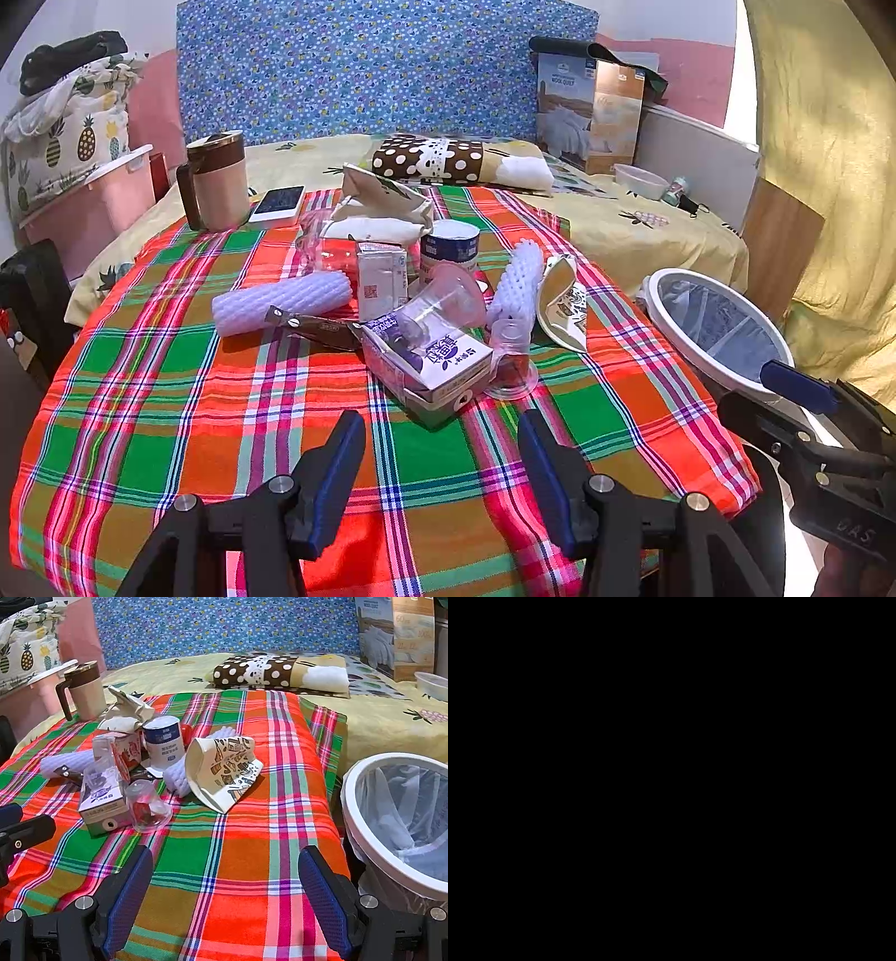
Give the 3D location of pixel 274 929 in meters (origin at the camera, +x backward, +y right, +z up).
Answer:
(-0.153, 0.034, -0.102)

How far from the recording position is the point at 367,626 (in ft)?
3.520

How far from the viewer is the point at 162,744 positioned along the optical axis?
1.016 feet

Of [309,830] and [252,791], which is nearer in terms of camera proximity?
[309,830]

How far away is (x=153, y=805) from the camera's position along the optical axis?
244mm

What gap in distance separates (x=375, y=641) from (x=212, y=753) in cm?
133.6

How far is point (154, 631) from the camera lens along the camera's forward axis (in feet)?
4.494

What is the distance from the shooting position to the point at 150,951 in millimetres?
134

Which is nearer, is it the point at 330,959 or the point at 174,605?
the point at 330,959

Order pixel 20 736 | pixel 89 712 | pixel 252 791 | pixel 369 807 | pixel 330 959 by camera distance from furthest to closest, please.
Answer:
pixel 20 736 > pixel 89 712 > pixel 369 807 > pixel 252 791 > pixel 330 959

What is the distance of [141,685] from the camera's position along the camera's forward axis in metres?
1.065

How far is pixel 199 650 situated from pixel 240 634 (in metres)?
0.262

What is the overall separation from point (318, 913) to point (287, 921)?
8.6 centimetres

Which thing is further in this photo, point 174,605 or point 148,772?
point 174,605

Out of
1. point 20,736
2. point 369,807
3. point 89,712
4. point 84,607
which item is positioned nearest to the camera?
point 369,807

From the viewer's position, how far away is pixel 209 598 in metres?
1.236

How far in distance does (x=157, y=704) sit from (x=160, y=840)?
398 mm

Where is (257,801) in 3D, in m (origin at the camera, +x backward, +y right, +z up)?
(-0.272, 0.035, -0.024)

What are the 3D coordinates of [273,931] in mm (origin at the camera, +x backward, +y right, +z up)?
(-152, 34, -102)

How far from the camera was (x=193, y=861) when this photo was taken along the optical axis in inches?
8.20

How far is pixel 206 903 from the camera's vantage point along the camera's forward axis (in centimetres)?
17.4

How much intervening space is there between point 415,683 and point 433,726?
56.4 cm

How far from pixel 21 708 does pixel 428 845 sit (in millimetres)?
1561
